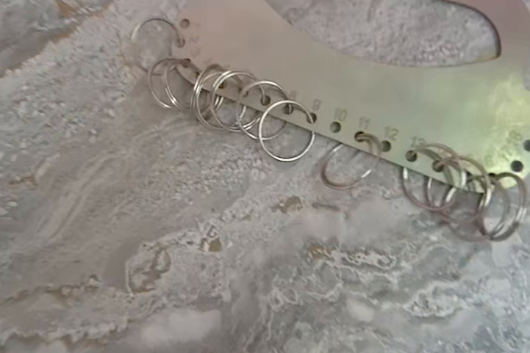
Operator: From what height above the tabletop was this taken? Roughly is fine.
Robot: approximately 20 centimetres
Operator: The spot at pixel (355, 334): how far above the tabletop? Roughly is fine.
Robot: approximately 0 centimetres
